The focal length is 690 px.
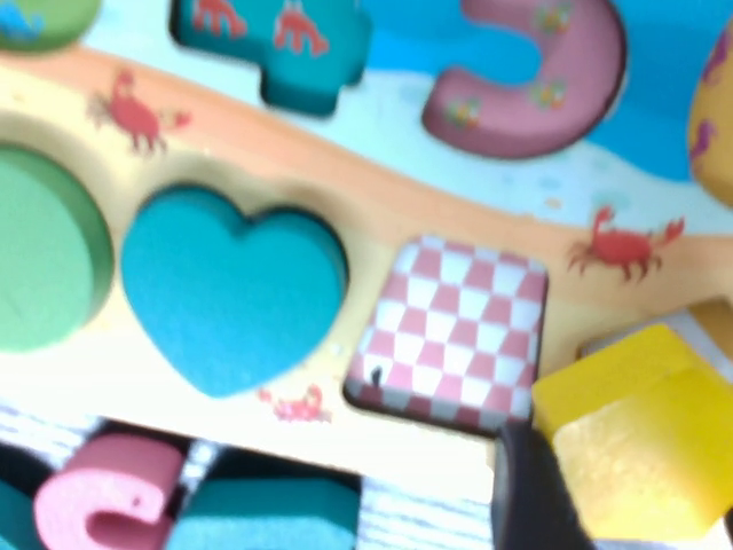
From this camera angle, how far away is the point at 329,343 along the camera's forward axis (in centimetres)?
11.3

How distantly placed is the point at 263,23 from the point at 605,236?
5.9 cm

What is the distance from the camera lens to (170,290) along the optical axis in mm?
104

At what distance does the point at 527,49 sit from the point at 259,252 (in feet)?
0.154

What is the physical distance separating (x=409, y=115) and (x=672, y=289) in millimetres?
49

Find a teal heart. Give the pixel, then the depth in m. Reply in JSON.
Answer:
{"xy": [229, 287], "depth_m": 0.103}

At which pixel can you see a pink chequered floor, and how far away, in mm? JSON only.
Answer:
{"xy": [452, 335], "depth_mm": 115}

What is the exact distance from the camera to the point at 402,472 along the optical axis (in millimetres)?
123

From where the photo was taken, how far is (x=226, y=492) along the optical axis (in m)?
0.159

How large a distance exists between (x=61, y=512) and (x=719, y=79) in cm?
15.5

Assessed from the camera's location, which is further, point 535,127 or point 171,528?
point 171,528

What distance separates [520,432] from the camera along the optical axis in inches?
4.21

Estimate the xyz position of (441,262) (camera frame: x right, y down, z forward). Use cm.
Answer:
(1.3, -0.3, 11.0)

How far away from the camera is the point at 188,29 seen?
100 mm

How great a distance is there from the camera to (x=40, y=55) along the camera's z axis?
100 mm

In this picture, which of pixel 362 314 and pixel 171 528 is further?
pixel 171 528

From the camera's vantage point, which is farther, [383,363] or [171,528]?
[171,528]

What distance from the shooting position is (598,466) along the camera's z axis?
0.103 m

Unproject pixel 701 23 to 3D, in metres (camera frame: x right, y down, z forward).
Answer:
(0.046, -0.035, 0.093)
